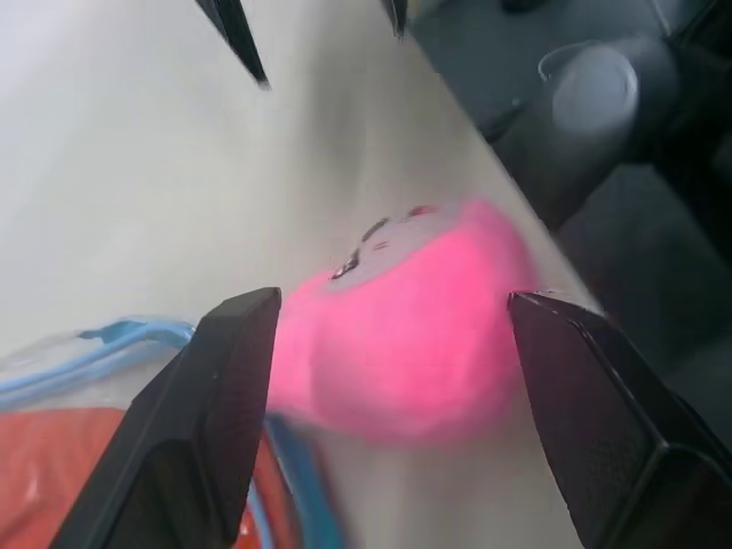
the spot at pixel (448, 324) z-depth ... 100 millimetres
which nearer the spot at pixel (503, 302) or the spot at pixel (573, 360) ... The spot at pixel (573, 360)
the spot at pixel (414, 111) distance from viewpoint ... 220 millimetres
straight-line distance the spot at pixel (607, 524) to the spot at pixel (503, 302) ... 48 millimetres
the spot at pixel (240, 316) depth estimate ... 78 millimetres
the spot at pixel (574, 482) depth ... 72 millimetres
